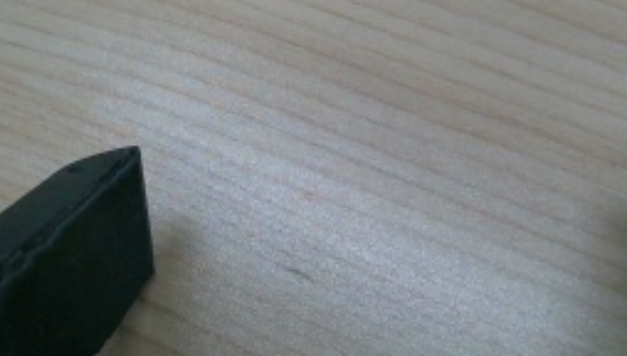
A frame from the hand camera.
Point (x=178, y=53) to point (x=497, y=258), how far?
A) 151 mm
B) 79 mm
B
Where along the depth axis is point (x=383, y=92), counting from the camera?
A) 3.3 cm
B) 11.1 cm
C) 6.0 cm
B
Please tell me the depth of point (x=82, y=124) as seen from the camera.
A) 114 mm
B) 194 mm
A
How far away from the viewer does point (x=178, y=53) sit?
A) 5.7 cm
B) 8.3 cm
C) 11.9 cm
C
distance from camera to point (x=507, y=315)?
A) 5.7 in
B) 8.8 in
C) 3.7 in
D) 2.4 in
C
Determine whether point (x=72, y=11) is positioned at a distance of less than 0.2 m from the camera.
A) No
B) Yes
B
